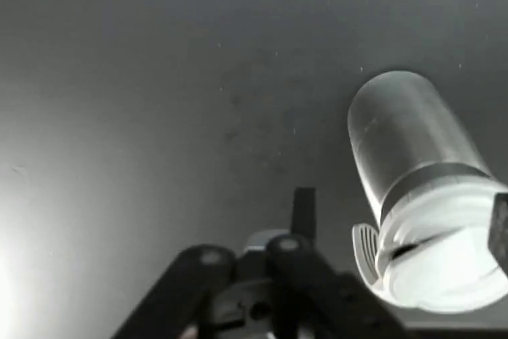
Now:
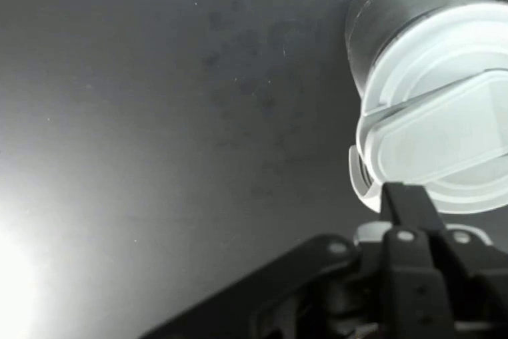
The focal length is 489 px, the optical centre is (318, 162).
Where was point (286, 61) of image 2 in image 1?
[295, 139]
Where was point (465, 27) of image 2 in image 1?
[458, 198]
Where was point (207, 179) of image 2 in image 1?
[218, 232]
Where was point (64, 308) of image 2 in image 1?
out of view
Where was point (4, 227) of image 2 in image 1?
[29, 268]
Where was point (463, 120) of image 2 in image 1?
[453, 259]
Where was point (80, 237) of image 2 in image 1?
[99, 277]
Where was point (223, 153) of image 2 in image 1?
[234, 211]
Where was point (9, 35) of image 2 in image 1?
[52, 106]
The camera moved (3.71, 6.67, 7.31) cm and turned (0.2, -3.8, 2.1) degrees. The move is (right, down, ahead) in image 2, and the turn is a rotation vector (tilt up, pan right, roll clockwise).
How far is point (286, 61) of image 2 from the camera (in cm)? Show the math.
In image 1: (295, 139)
Lens distortion: small
Corrected for the turn = (295, 139) rotated by (-0.2, 3.8, -2.1) degrees = (327, 141)
Shift in y = 141 - 61 = 80 px
Pixels from centre = 141 - 162 = -21 px
Depth = (focal length × move down - pixels from centre × move ahead) / shift = (489 × 6.67 - (-21) × 7.31) / 80 = (3261.63 - (-153.51)) / 80 = 3415.14 / 80 = 42.7 cm
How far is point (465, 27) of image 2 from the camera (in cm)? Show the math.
In image 1: (458, 198)
Lens distortion: small
Corrected for the turn = (458, 198) rotated by (-0.2, 3.8, -2.1) degrees = (495, 195)
Shift in y = 195 - 27 = 168 px
Pixels from centre = 195 - 162 = 33 px
Depth = (focal length × move down - pixels from centre × move ahead) / shift = (489 × 6.67 - 33 × 7.31) / 168 = (3261.63 - 241.23) / 168 = 3020.4 / 168 = 18.0 cm
